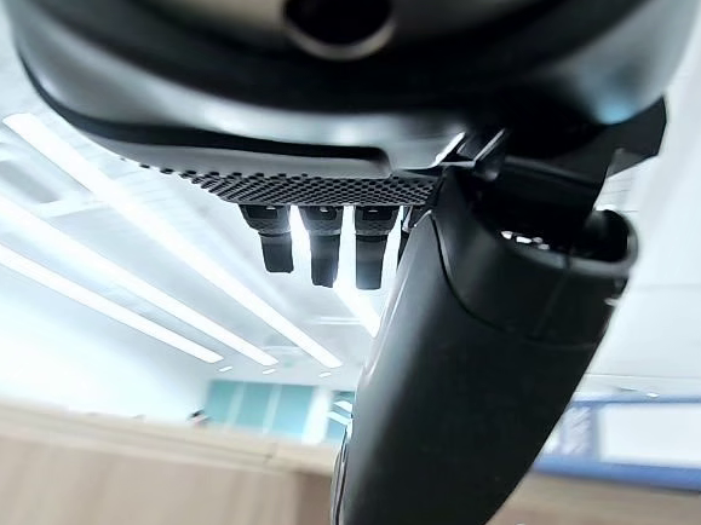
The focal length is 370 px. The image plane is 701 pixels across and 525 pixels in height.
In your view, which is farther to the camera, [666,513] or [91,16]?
[666,513]

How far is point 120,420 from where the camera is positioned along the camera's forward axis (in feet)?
0.598

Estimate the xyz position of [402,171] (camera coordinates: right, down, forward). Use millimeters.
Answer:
(10, -17, 68)

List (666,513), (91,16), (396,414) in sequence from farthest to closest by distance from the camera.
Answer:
(666,513)
(396,414)
(91,16)

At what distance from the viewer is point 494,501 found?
6.6 cm

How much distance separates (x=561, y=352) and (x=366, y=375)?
0.037 meters

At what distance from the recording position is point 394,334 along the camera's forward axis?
65 millimetres

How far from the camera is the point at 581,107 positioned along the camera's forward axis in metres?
0.049

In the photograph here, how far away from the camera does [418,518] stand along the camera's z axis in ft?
0.234

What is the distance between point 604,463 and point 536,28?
251mm

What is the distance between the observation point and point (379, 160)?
62mm

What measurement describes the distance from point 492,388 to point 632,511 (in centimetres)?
21.6

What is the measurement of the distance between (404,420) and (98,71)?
0.068m

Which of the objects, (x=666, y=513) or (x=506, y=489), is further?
(x=666, y=513)

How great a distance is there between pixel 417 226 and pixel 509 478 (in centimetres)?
4.7

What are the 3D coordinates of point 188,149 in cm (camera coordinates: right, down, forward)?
(-2.7, -1.8, 6.2)

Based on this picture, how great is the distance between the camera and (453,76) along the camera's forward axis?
0.046m

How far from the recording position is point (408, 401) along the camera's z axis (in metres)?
0.062

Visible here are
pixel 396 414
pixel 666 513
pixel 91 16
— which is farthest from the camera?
pixel 666 513

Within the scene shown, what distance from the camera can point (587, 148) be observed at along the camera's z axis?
52 millimetres

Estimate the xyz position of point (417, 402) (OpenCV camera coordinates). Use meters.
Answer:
(0.011, 0.024, 0.061)

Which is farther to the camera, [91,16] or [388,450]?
[388,450]
